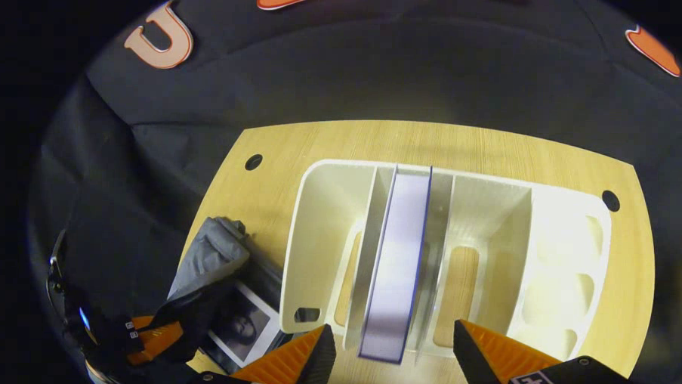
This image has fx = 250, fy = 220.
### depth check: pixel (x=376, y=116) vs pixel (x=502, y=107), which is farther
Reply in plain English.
Pixel (x=376, y=116), I'd say.

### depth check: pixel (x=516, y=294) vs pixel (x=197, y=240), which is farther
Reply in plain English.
Pixel (x=197, y=240), I'd say.

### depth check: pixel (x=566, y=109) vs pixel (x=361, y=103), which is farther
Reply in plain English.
Pixel (x=361, y=103), I'd say.

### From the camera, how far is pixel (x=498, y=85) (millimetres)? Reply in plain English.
Roughly 304 mm from the viewpoint.

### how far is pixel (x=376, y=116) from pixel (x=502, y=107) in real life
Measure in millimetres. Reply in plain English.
Best guess: 270 mm.

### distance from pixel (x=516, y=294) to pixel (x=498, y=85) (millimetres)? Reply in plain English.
Roughly 360 mm in a straight line.

